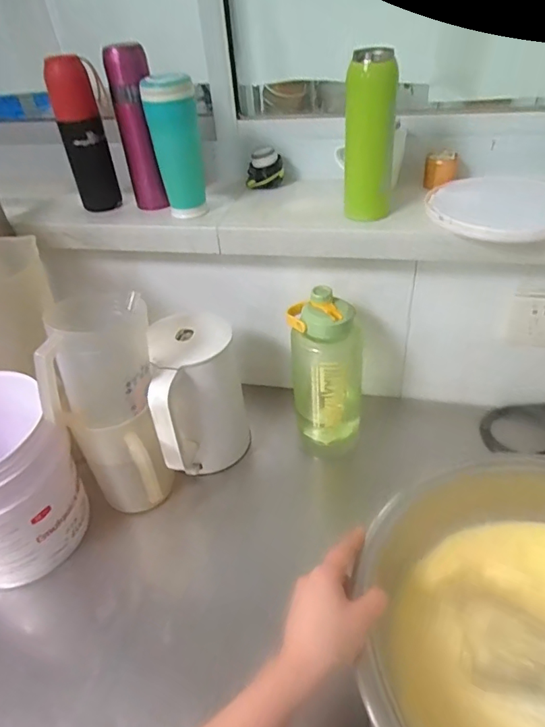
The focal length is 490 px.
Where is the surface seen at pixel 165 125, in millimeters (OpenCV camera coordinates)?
(-159, -355, 736)

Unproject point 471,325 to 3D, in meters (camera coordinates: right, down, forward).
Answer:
(0.328, -0.063, 0.815)

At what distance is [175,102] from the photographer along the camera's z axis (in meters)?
0.710

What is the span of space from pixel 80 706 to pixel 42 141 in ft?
3.466

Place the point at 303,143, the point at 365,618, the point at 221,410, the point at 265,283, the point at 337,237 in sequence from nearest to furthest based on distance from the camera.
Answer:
the point at 365,618 → the point at 337,237 → the point at 221,410 → the point at 303,143 → the point at 265,283

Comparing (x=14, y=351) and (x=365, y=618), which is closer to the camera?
(x=365, y=618)

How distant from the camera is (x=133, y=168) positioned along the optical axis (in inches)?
32.26

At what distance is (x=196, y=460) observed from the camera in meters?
0.808

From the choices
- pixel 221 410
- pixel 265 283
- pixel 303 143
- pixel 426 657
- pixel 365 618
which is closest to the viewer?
pixel 365 618

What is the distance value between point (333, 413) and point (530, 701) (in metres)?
0.430

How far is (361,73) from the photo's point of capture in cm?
62.5

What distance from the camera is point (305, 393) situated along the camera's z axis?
79.4 cm

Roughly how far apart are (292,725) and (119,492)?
1.283 feet

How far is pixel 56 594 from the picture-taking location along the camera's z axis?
0.680 metres

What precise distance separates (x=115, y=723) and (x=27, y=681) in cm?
12.2

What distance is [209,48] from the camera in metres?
0.803

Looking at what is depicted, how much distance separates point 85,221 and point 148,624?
62.9 cm

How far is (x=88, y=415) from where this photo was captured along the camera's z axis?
25.74 inches

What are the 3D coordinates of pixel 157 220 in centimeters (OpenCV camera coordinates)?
(-19.5, -24.4, 83.9)

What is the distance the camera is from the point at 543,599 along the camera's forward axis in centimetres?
55.2

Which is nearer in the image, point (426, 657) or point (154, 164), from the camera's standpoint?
point (426, 657)

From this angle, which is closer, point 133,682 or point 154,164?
point 133,682

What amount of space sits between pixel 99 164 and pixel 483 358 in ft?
2.371
